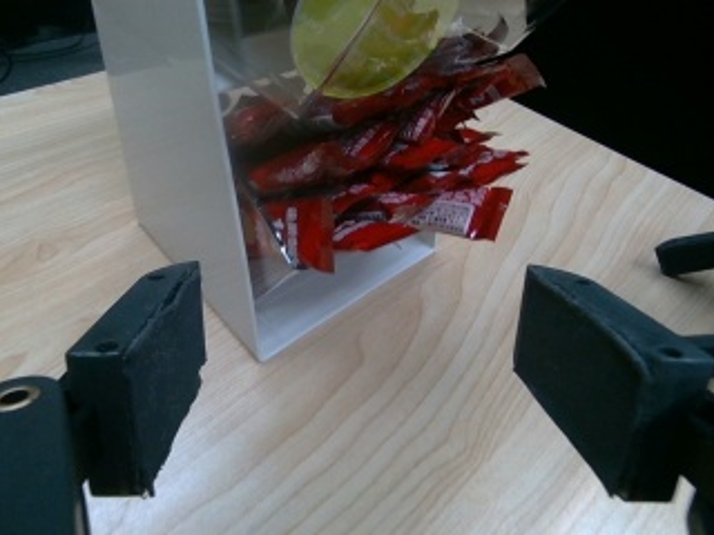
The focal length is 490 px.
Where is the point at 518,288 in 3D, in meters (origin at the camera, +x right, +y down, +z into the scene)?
(0.098, 0.013, 0.306)

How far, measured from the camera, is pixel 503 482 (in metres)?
0.219

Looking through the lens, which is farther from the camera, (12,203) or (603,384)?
(12,203)

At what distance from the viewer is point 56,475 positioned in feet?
0.162

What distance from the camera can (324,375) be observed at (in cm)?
23.8

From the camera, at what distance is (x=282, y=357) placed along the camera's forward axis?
24.1cm

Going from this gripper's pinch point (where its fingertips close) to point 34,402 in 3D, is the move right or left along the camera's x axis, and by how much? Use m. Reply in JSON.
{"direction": "left", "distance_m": 0.042}

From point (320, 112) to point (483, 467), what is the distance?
0.555ft

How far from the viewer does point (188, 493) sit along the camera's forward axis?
189mm

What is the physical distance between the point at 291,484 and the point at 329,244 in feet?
0.344

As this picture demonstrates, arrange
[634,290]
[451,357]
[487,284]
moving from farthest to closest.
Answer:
1. [634,290]
2. [487,284]
3. [451,357]

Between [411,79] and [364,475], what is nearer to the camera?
[411,79]

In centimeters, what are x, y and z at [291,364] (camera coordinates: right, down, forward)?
(-3.3, 4.8, 23.9)

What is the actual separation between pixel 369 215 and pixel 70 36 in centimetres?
204.2

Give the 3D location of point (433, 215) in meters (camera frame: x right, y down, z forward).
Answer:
(0.030, -0.021, 0.197)

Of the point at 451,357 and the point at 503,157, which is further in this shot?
the point at 451,357

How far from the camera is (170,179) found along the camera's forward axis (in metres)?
0.215

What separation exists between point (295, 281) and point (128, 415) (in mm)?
205

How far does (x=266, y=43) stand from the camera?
0.142 meters

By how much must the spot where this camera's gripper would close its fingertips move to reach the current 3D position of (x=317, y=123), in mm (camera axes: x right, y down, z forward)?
(-13, -56, 50)

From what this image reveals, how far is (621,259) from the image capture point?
34.4 cm

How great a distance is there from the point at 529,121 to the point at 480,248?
19.9cm

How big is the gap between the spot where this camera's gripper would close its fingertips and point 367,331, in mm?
150

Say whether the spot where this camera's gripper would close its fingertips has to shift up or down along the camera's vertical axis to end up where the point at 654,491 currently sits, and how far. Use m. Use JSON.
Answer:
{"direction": "down", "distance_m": 0.026}

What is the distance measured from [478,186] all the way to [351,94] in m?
0.074

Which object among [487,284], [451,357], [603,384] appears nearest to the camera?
[603,384]

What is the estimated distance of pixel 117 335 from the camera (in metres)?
0.070
